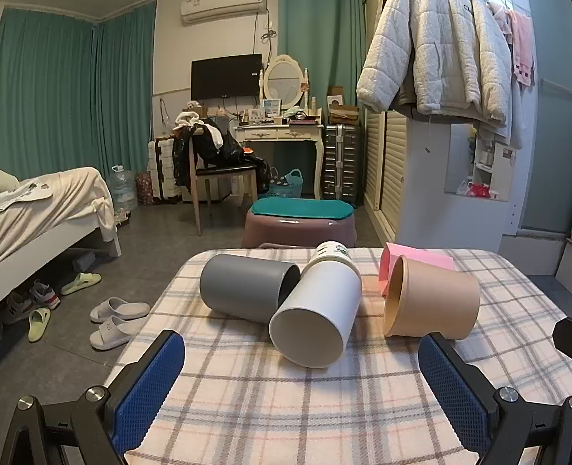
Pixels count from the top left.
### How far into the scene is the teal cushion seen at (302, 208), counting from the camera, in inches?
approximately 34.3in

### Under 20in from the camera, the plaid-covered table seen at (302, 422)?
yes

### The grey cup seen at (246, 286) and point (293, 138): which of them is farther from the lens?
point (293, 138)

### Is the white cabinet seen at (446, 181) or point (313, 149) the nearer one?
the white cabinet seen at (446, 181)

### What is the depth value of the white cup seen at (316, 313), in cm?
approximately 22.5cm

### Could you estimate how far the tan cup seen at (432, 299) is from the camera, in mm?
approximately 238mm

